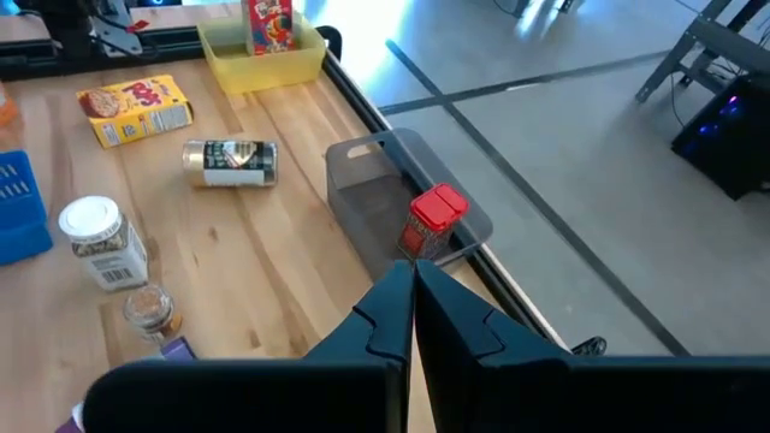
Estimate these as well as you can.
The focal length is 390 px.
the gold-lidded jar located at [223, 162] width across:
0.057m
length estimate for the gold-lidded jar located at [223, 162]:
0.110m
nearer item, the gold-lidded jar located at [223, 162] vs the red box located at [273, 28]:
the gold-lidded jar
